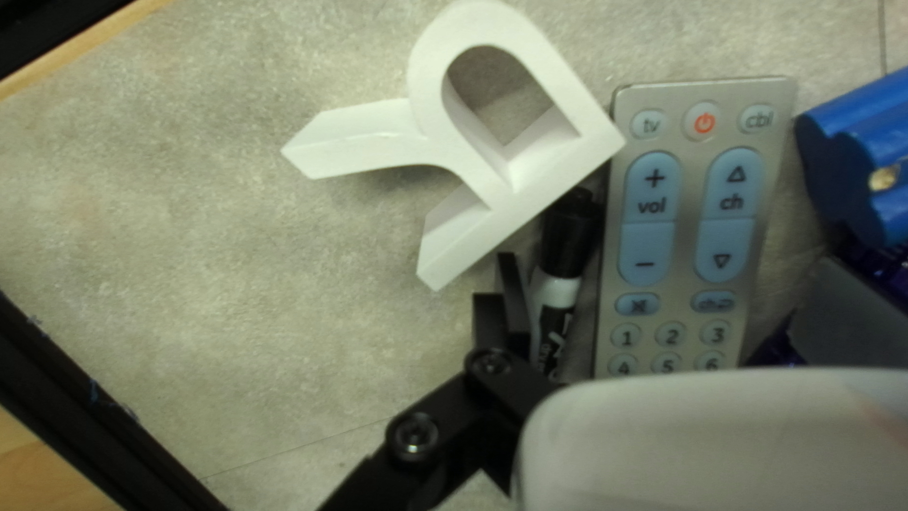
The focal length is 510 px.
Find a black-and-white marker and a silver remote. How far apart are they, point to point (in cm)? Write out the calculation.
Black-and-white marker: at (558, 284), depth ~ 16.7 cm
Silver remote: at (695, 217), depth ~ 14.9 cm
Gap across the image ~ 4.2 cm
Depth gap = 16.7 - 14.9 = 1.8 cm
Distance = sqrt(gap across the image**2 + depth gap**2) = sqrt(4.2**2 + 1.8**2) = 4.6 cm
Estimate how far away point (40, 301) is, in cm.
19.4
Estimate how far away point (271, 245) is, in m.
0.180
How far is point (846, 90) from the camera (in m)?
0.152
